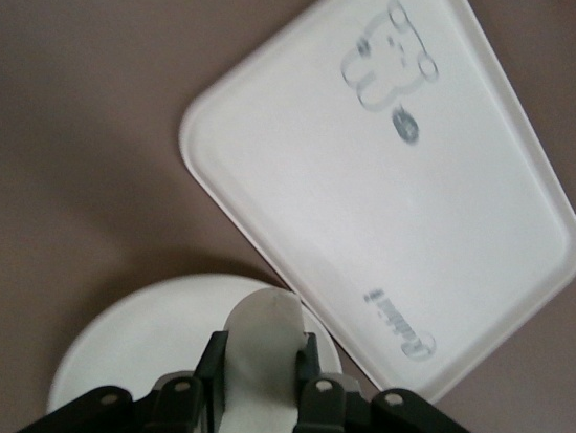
Relative to the camera, the pale rounded bun at [262, 314] sits at a depth of 15.0 centimetres.
The real-world distance between the spot at pixel [36, 353] and the pale rounded bun at [262, 314] is approximately 20.3 centimetres.
The z-distance from the camera to the spot at pixel [541, 351] is 37.5 centimetres.
The distance from the camera to the spot at pixel [164, 395] comes out to 11.4 centimetres.
The distance between the lens and the spot at pixel [468, 6] is 28.3 centimetres.
The spot at pixel [436, 14] lies at roughly 28.2 centimetres from the camera.
The z-distance from the camera to the spot at pixel [81, 51] is 23.6 centimetres.
